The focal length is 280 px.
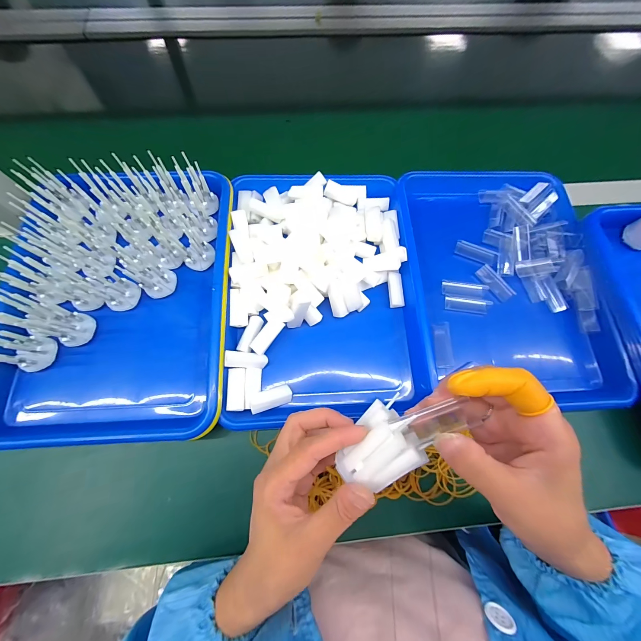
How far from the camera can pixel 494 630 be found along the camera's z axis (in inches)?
7.75

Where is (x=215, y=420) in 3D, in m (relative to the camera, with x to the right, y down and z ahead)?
(-0.107, 0.102, 0.283)

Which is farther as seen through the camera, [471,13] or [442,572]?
[471,13]

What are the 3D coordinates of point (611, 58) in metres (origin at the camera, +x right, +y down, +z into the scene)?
(1.650, -1.488, 1.573)

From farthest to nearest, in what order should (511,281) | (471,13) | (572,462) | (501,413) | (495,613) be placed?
(471,13), (511,281), (495,613), (501,413), (572,462)

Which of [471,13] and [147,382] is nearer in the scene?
[147,382]

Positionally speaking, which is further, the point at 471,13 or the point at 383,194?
the point at 471,13

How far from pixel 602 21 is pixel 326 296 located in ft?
7.554

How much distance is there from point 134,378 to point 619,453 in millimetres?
574

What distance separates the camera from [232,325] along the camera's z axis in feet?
1.074

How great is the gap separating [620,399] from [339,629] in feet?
1.262

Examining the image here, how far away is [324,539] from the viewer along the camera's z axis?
0.183 m

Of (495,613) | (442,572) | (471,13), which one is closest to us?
(495,613)

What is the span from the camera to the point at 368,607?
212 millimetres

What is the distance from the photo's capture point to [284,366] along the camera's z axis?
332 mm

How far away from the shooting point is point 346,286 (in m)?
0.333

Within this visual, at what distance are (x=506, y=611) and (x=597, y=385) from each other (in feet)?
0.939

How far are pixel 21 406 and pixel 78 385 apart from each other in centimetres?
5.7

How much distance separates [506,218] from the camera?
401mm

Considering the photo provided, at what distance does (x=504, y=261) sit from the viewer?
374 mm

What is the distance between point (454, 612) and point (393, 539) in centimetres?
10.5

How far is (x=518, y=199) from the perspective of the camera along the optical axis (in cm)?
39.1

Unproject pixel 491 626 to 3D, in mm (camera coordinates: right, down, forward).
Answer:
(123, 220, 199)
